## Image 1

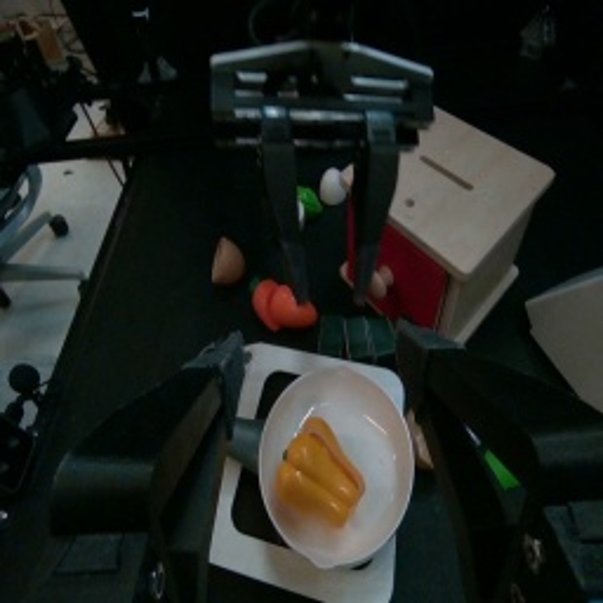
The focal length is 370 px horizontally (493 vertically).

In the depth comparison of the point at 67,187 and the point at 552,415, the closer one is the point at 552,415.
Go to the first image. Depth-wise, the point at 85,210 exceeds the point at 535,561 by one hundred sixty-seven centimetres.
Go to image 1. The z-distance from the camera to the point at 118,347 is forty-three centimetres.
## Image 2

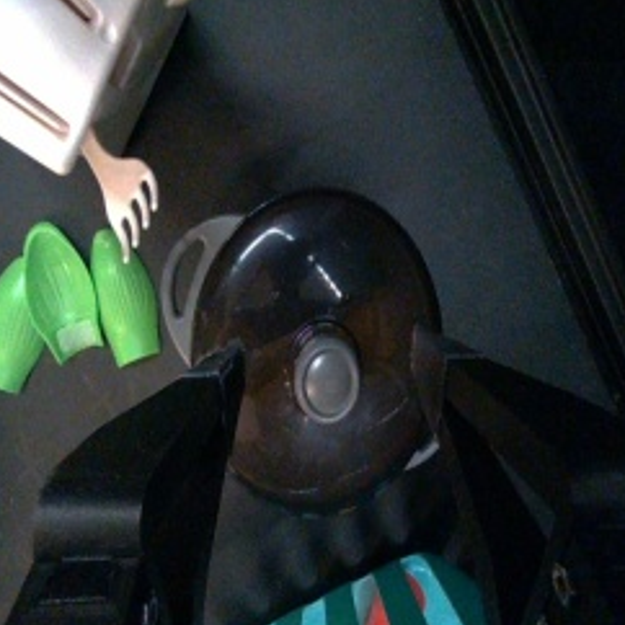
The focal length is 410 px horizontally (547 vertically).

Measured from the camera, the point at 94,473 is seven centimetres away.
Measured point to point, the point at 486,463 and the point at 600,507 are four centimetres apart.
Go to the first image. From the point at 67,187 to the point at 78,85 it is one hundred thirty-six centimetres.
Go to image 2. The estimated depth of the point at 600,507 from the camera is seven centimetres.
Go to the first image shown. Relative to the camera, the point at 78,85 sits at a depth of seventy-four centimetres.
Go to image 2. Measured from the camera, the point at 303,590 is thirty-three centimetres away.
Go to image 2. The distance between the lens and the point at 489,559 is ten centimetres.
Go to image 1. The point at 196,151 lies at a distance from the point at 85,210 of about one hundred thirty-nine centimetres.
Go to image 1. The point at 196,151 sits sixty-five centimetres from the camera.
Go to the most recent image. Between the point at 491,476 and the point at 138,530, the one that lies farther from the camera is the point at 491,476.
